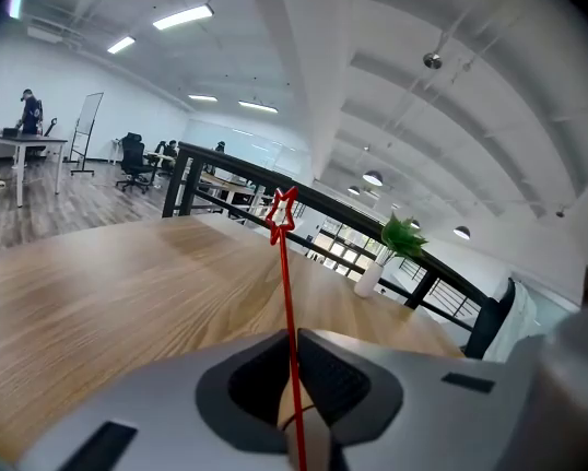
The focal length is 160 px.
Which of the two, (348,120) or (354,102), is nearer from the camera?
(354,102)

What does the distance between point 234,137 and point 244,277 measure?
221.23 inches

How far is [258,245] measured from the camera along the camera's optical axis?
1.822 ft

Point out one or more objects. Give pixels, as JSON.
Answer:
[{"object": "whiteboard", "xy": [87, 127]}]

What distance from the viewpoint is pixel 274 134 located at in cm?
452.0

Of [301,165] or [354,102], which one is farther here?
[301,165]

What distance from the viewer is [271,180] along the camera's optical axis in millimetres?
693

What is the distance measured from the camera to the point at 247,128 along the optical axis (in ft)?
14.796

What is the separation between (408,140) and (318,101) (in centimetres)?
273.9

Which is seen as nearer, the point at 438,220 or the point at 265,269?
the point at 265,269

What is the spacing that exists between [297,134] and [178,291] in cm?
518.9

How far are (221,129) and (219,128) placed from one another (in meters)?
0.091

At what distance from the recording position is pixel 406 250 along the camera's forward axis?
40.6 cm

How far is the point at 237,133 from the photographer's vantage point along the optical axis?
4.603m

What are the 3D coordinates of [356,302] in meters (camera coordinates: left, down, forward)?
(-0.199, 0.208, 0.478)

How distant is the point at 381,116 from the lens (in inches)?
126.99

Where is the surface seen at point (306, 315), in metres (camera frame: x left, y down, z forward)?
(-0.027, 0.168, 0.325)

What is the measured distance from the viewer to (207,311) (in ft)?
0.706
